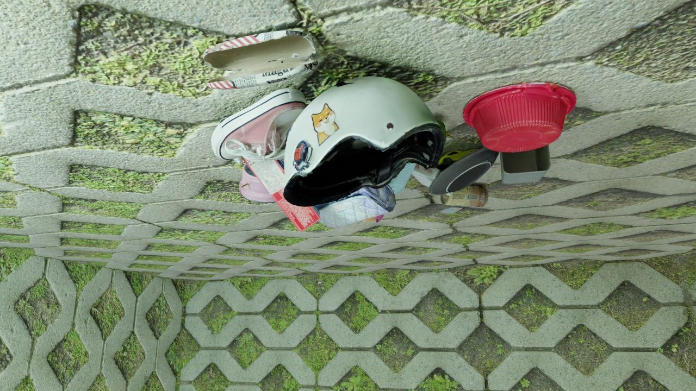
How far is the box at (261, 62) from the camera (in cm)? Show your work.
Opposite edges: (208, 81), (320, 60)
True size ≈ 15.8 cm
Apparent size = √((320 - 208)² + (81 - 60)²) = 114 px
Focal length ≈ 500 px
Distance from the camera = focal length × true size / apparent size = 500 × 15.8 / 114 = 69.3 cm
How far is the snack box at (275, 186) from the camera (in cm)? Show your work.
Opposite edges: (245, 159), (302, 231)
True size ≈ 19.0 cm
Apparent size = √((302 - 245)² + (231 - 159)²) = 92 px
Distance from the camera = focal length × true size / apparent size = 500 × 19.0 / 92 = 103.3 cm
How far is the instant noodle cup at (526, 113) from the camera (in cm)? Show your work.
Opposite edges: (463, 118), (576, 99)
True size ≈ 20.3 cm
Apparent size = √((576 - 463)² + (118 - 99)²) = 115 px
Distance from the camera = focal length × true size / apparent size = 500 × 20.3 / 115 = 88.3 cm
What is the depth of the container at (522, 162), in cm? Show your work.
Opposite edges: (501, 164), (550, 164)
True size ≈ 10.2 cm
Apparent size = 550 - 501 = 49 px
Distance from the camera = focal length × true size / apparent size = 500 × 10.2 / 49 = 104.1 cm
